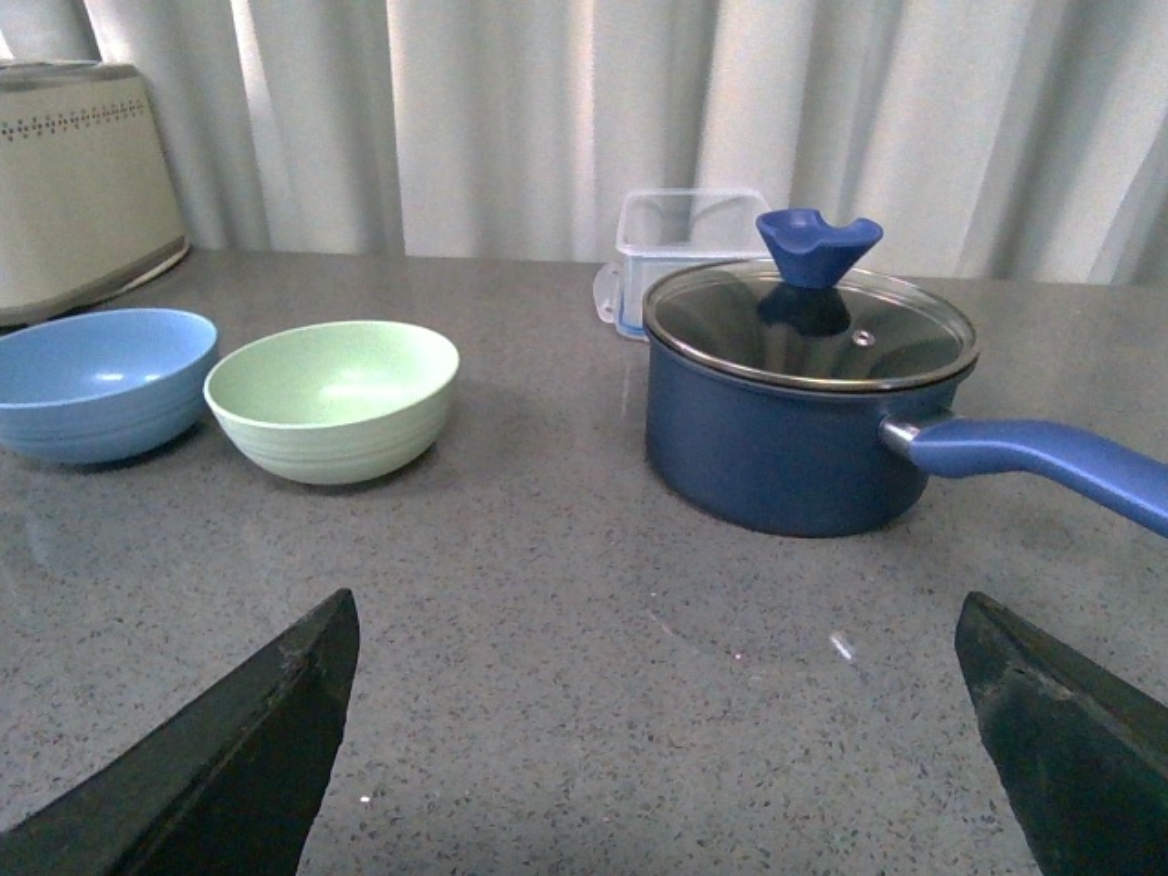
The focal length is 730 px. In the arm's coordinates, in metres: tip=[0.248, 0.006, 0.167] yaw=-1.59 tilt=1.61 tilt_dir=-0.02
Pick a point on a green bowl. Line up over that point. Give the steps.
Green bowl: pixel (331, 402)
Going straight down, the gripper lands: below the picture
Error right in the picture ≈ -0.174 m
Error up in the picture ≈ 0.340 m
Picture right, in the arm's axes = (cos(yaw), sin(yaw)) = (cos(-1.59), sin(-1.59)) = (-0.019, -1.000)
Picture up, in the arm's axes = (-sin(yaw), cos(yaw)) = (1.000, -0.019)
Move = error right × picture right + error up × picture up = -0.174 × (-0.019, -1.000) + 0.340 × (1.000, -0.019) = (0.343, 0.168) m
Goal = tip + move = (0.248, 0.006) + (0.343, 0.168) = (0.591, 0.174) m
Distance to move = √(0.343² + 0.168²) = 0.382 m
Lined up before the move (within 0.02 m)? 0.382 ≥ 0.02, so no
